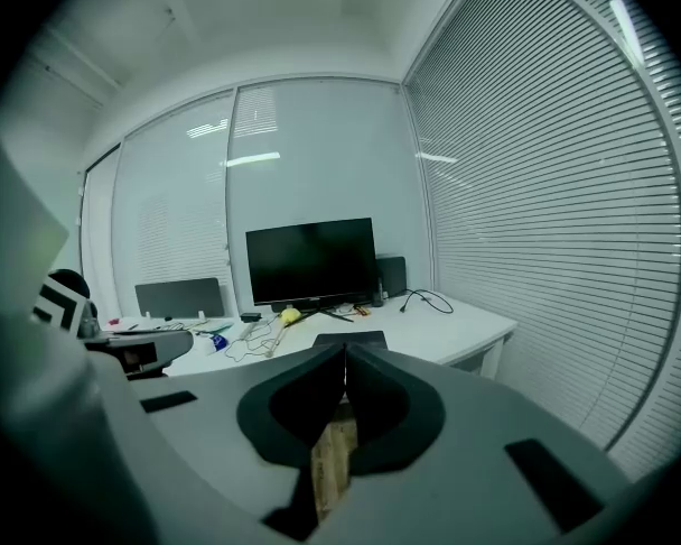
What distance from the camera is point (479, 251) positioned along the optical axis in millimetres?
679

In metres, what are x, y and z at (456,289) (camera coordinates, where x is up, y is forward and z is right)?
(-0.108, 0.872, 0.683)

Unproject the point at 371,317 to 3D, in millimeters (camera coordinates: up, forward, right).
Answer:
(-214, 769, 143)

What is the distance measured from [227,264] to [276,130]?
2.882 feet

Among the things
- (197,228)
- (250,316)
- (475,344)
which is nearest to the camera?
(475,344)

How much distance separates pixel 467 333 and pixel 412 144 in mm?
1217

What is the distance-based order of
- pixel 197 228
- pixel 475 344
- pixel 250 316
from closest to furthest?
pixel 475 344
pixel 250 316
pixel 197 228

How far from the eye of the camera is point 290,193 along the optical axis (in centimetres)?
89.7

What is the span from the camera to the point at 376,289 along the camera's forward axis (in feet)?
2.60

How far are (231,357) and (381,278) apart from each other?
2.665 feet

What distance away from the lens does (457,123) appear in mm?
594

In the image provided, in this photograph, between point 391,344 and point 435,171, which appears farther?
point 435,171

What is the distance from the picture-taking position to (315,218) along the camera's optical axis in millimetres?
929

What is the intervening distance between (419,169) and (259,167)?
3.395ft

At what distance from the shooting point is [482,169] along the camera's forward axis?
56.0cm

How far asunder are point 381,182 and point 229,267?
3.435 feet

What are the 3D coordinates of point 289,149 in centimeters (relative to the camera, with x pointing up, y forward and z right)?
(74.1, 86.5, -31.7)

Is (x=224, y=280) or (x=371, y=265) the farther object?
(x=224, y=280)

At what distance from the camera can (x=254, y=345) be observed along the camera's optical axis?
0.59 metres

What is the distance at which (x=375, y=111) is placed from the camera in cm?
89.5

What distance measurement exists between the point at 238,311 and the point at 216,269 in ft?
0.90

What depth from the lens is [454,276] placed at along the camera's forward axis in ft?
2.89
